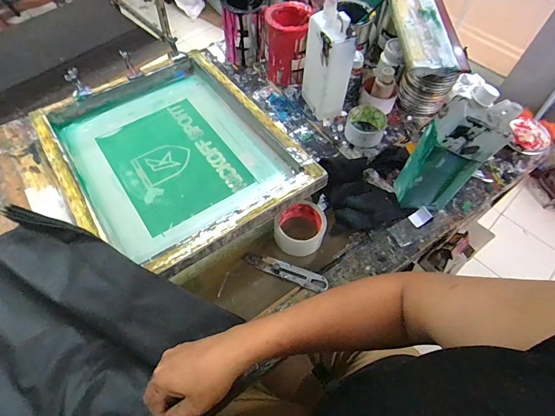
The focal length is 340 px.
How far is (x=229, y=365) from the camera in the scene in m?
0.372

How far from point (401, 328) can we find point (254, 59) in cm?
74.4

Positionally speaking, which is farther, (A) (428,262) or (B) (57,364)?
(A) (428,262)

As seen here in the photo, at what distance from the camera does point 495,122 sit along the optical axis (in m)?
0.500

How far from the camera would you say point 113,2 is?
1.734 m

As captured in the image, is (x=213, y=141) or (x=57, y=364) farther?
(x=213, y=141)

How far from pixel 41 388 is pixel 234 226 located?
0.361 meters

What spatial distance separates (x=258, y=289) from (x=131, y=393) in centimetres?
23.8

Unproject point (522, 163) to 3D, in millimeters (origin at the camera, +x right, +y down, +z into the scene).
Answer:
(541, -98, 758)

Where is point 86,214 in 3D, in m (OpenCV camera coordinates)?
(-0.320, 0.011, 0.574)

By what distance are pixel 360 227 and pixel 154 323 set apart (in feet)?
1.302

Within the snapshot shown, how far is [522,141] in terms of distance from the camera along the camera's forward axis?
768mm

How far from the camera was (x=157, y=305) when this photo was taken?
0.477 m

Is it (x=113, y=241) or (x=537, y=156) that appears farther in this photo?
(x=537, y=156)

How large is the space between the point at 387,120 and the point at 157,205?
50.8 cm

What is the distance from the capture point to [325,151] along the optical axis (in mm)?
742

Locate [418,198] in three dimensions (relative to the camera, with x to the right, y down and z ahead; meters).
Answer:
(0.265, -0.017, 0.648)

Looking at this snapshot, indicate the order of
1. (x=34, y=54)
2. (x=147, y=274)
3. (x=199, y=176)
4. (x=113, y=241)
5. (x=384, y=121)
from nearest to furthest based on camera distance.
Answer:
(x=147, y=274) → (x=113, y=241) → (x=199, y=176) → (x=384, y=121) → (x=34, y=54)

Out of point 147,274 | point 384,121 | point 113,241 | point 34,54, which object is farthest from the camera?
point 34,54

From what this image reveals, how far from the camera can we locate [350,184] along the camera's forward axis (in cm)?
69.6

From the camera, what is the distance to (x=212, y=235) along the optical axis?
1.801 feet

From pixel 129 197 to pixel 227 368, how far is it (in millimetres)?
400

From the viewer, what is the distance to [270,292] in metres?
0.596
